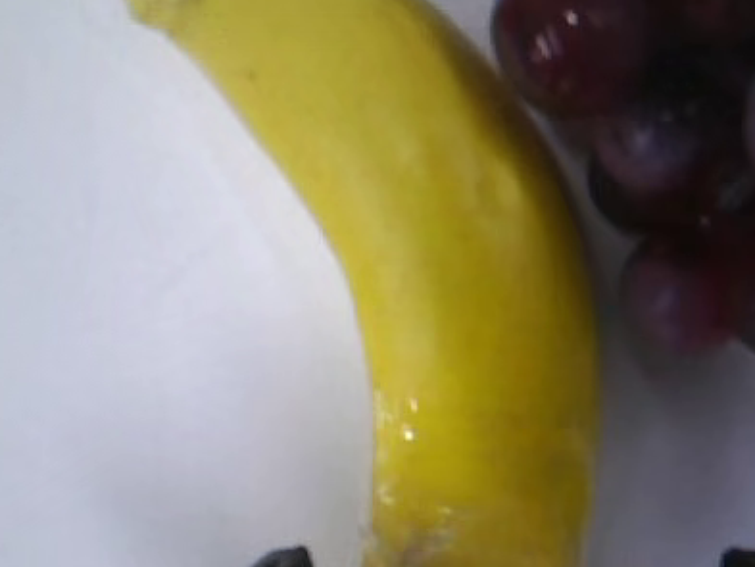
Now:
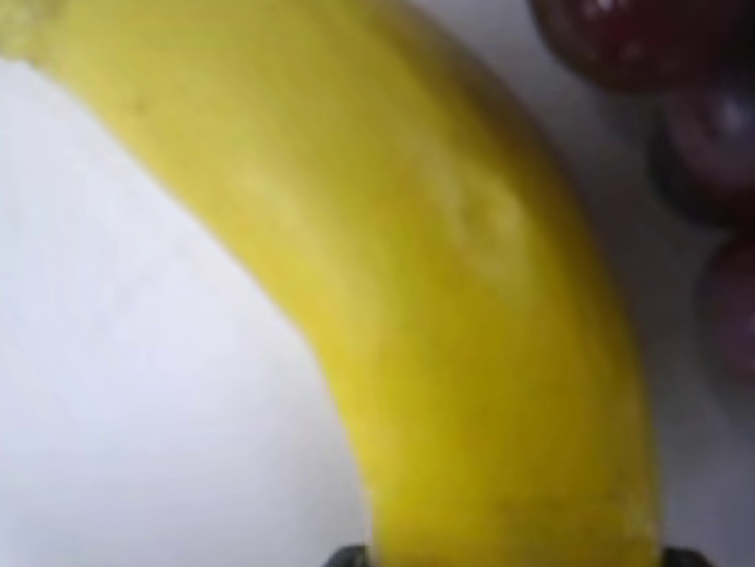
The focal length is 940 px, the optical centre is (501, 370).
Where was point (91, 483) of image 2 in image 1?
[139, 440]
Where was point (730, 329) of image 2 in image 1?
[652, 307]
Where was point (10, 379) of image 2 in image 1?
[80, 350]
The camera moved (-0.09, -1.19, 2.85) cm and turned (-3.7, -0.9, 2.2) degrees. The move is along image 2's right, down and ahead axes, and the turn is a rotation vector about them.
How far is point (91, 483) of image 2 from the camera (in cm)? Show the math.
In image 1: (139, 440)
Lens distortion: small
With the camera's turn undone = (139, 440) rotated by (3.7, 0.9, -2.2) degrees = (159, 392)
Parallax in y = 392 − 483 = -91 px
Pixels from centre = 392 − 370 = 22 px
Depth = (focal length × move down − pixels from centre × move ahead) ÷ parallax = (940 × (-1.19) − 22 × 2.85) ÷ (-91) = (-1118.6 − 62.7) ÷ (-91) = -1181.3 ÷ (-91) = 13.0 cm
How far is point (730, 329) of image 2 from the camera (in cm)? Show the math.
In image 1: (652, 307)
Lens distortion: small
With the camera's turn undone = (652, 307) rotated by (3.7, 0.9, -2.2) degrees = (665, 239)
Parallax in y = 239 − 329 = -90 px
Pixels from centre = 239 − 370 = -131 px
Depth = (focal length × move down − pixels from centre × move ahead) ÷ parallax = (940 × (-1.19) − (-131) × 2.85) ÷ (-90) = (-1118.6 − (-373.35)) ÷ (-90) = -745.25 ÷ (-90) = 8.3 cm
